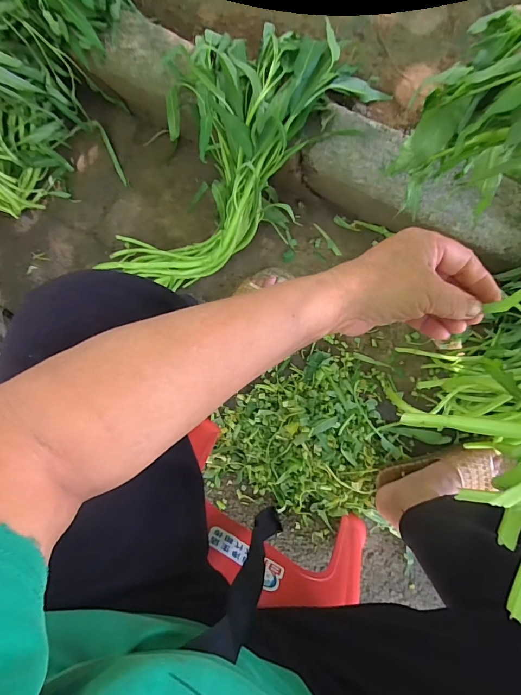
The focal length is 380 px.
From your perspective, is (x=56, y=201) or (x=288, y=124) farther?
(x=56, y=201)

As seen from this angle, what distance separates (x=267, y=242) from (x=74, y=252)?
42.4 centimetres

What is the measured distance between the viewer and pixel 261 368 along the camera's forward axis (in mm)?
243

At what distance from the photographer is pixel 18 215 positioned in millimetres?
824

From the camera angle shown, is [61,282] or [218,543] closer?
[61,282]

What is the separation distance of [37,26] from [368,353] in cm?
76.9

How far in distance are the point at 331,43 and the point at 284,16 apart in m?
0.219

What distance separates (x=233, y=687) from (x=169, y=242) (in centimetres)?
70.4

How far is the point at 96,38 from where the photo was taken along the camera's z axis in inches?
23.64

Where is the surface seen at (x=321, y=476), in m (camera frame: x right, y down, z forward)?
(0.108, 0.230, 0.669)

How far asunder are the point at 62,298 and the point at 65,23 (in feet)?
2.043

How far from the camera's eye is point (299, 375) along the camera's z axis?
697mm

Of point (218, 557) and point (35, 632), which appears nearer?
point (35, 632)

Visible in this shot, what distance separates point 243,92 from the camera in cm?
54.6

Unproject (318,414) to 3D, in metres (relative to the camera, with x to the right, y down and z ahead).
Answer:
(0.105, 0.120, 0.680)

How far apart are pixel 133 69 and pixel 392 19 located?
1.413 ft

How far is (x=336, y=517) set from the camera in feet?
2.250

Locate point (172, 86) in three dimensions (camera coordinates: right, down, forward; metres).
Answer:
(-0.139, -0.412, 0.592)

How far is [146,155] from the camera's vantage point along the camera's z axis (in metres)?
0.761

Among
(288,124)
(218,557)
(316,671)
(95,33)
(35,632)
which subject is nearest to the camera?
(35,632)

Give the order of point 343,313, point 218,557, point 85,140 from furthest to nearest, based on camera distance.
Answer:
point 85,140 → point 218,557 → point 343,313

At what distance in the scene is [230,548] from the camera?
43.4cm

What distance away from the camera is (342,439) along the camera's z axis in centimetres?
67.2
